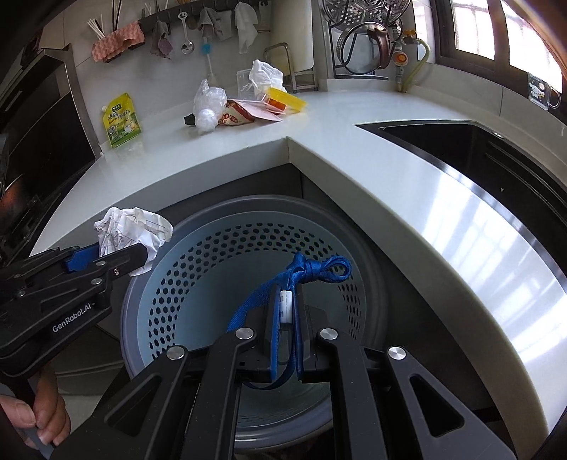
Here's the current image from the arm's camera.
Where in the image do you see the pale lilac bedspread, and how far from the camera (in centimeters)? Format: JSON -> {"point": null, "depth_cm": null}
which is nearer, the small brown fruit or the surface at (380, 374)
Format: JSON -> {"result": null}
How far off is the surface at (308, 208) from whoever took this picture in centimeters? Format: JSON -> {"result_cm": 24.0}
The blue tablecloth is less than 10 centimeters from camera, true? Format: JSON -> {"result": null}
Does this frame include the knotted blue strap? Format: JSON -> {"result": true}
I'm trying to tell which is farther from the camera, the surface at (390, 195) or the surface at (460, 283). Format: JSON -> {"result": "surface at (390, 195)"}
